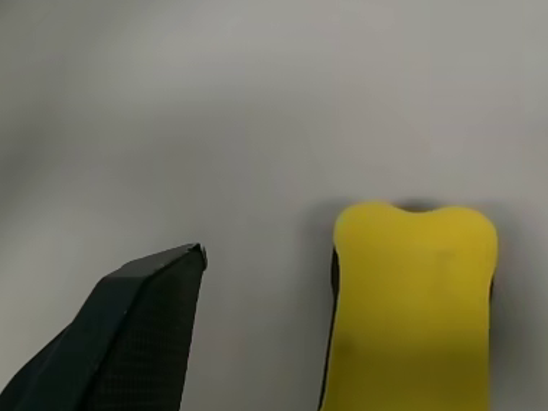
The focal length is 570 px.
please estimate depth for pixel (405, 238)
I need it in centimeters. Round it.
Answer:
Depth: 12 centimeters.
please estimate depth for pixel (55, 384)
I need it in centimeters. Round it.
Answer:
Depth: 6 centimeters.
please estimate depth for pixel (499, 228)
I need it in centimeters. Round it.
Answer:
Depth: 13 centimeters.
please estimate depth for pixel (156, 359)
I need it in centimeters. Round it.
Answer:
Depth: 8 centimeters.
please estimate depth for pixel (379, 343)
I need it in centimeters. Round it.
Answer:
Depth: 11 centimeters.
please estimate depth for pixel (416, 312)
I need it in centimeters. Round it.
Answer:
Depth: 12 centimeters.
